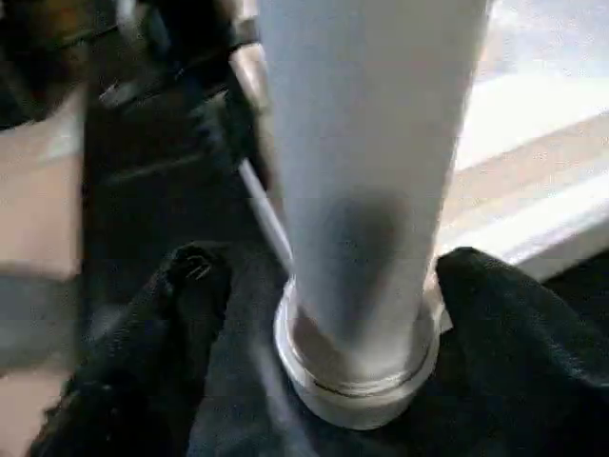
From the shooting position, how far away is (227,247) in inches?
10.23

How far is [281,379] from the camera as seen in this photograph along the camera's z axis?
0.200 m

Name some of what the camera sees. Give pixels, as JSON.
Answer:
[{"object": "corner socket", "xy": [356, 380]}, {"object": "leg", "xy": [366, 190]}]
